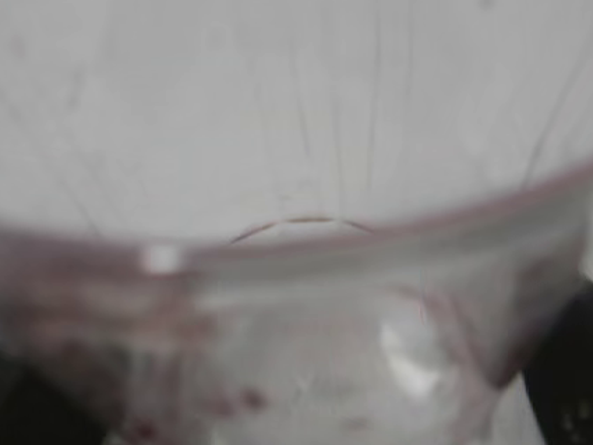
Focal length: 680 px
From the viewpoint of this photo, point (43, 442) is ten centimetres away.
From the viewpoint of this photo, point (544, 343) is eleven centimetres away.
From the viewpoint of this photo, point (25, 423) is nine centimetres away.
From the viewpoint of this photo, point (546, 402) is eleven centimetres away.
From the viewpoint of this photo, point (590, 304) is ten centimetres away.
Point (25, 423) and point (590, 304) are eight centimetres apart.
